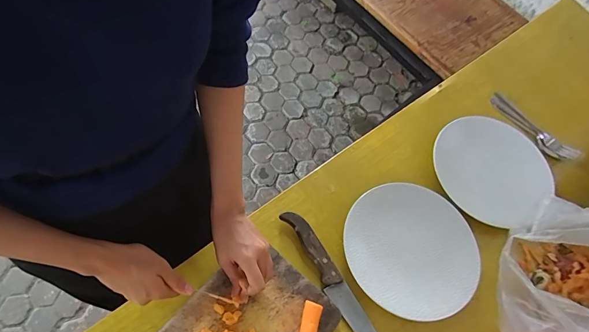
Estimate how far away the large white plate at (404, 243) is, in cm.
53.3
